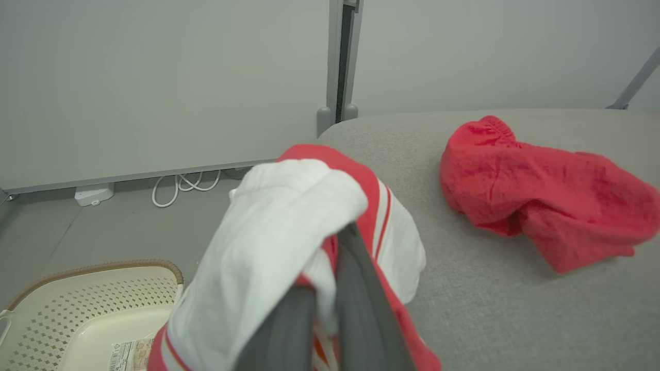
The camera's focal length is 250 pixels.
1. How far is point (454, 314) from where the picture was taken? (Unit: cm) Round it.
20
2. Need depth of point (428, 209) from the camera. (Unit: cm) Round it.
28
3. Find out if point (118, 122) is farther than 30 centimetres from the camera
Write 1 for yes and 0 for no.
1
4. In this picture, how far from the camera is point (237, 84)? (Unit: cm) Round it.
61
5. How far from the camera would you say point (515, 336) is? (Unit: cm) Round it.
19
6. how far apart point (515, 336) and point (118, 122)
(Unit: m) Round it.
0.83
